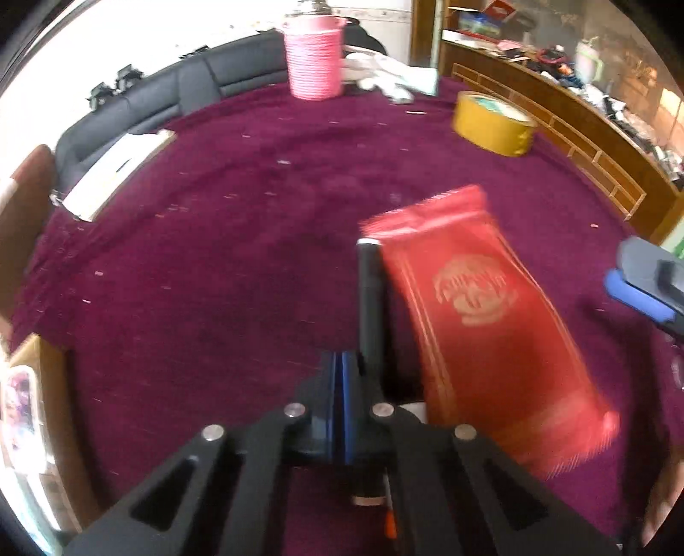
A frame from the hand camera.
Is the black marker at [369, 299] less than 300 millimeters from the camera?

yes

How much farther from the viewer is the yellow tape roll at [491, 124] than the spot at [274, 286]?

68 millimeters

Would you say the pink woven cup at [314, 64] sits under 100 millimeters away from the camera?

no

